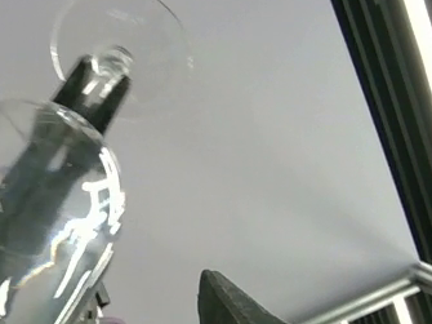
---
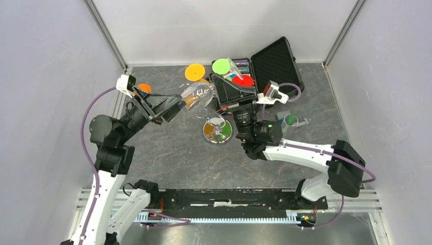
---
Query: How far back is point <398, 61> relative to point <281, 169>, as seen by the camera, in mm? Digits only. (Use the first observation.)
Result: 2021
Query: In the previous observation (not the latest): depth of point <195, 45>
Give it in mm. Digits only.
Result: 871
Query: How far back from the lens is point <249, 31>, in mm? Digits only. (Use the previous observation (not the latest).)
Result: 891
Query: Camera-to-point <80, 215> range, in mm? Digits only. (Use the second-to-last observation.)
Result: 155
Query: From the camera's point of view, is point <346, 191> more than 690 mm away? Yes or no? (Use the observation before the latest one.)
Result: yes
